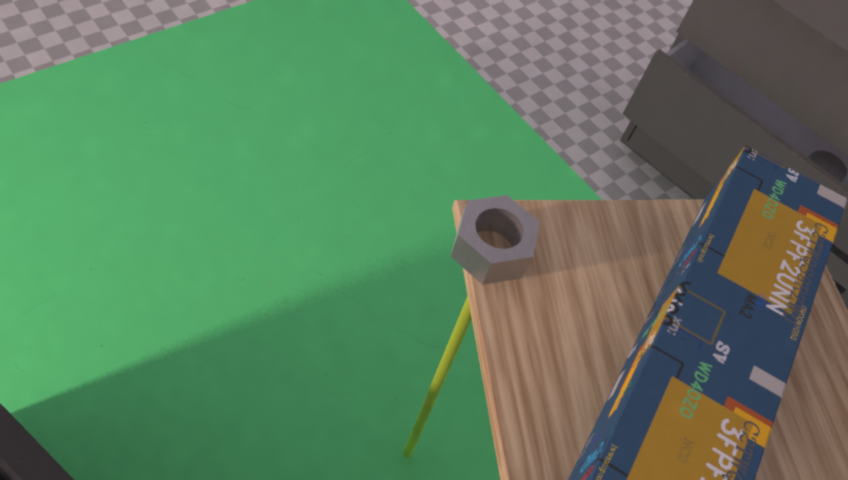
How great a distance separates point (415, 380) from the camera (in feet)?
2.007

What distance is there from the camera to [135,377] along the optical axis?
0.577 m

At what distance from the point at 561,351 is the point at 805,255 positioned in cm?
10.4

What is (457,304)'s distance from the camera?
2.153ft

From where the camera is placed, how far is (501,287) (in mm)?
336

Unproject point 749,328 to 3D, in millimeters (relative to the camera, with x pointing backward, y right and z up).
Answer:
(-293, 120, -33)

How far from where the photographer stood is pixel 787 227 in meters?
0.325

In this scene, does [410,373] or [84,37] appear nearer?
[410,373]

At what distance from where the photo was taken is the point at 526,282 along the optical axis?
339 millimetres

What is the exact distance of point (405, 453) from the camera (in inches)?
22.49

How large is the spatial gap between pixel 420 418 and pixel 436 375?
64mm

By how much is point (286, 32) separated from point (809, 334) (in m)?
0.604

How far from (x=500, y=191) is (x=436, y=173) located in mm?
61

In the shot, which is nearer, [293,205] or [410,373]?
[410,373]

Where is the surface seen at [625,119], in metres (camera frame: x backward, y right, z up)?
(-1.711, 0.433, 0.259)

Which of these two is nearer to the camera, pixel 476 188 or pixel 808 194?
pixel 808 194

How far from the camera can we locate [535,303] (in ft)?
1.095
